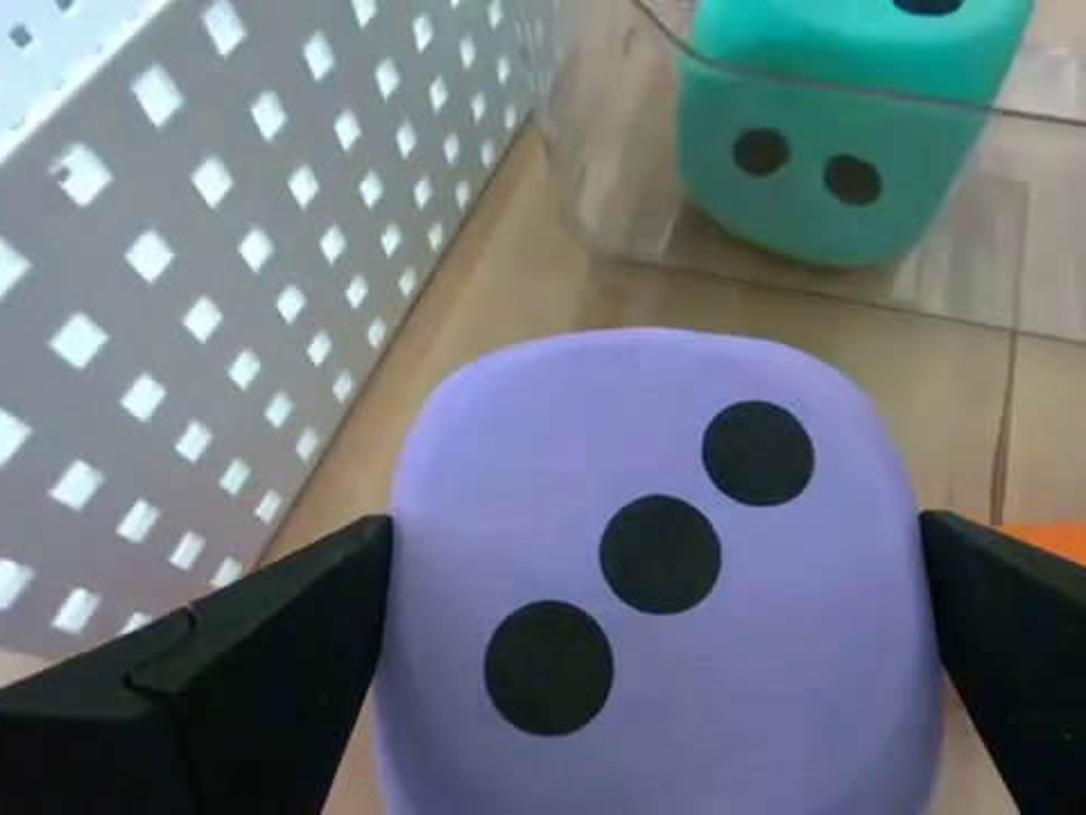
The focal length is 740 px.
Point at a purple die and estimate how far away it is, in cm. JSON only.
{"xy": [659, 657], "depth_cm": 9.5}
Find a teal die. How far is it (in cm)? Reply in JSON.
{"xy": [820, 161], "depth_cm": 19.7}
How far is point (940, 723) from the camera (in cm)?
9.6
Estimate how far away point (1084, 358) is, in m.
0.23
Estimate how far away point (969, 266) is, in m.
0.21
